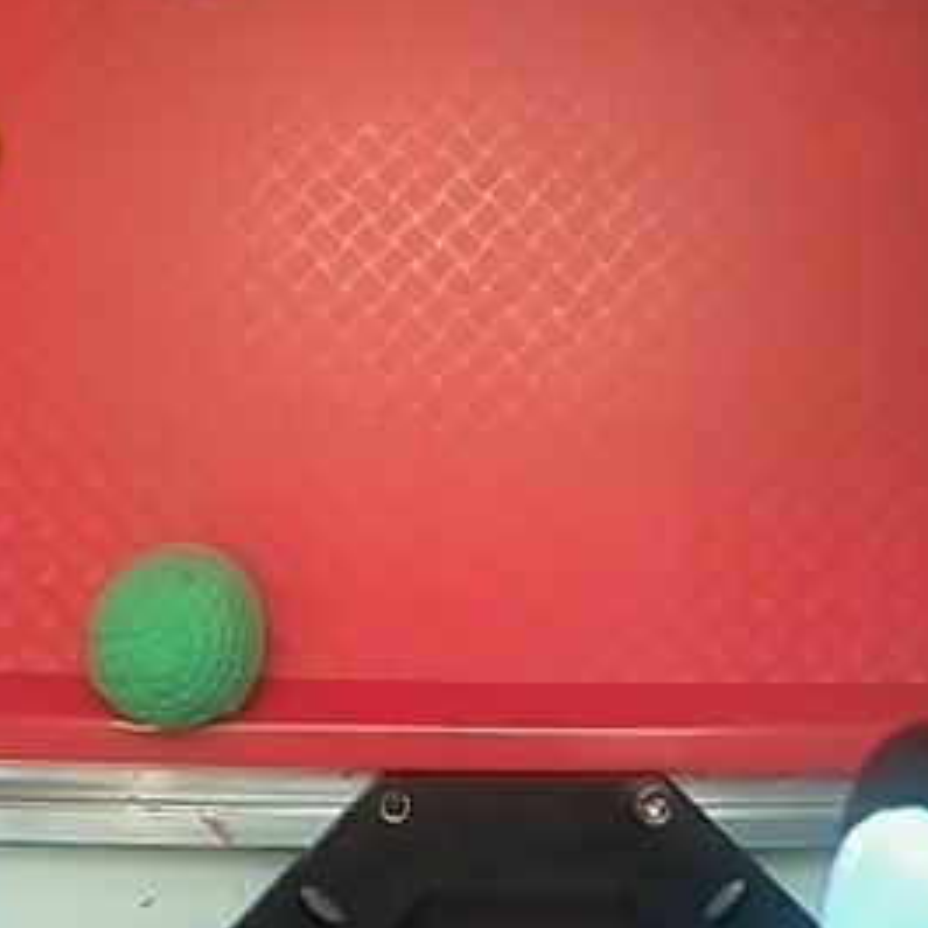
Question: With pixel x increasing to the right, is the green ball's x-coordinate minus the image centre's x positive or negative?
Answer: negative

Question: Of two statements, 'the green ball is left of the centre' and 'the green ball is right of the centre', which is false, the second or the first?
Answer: the second

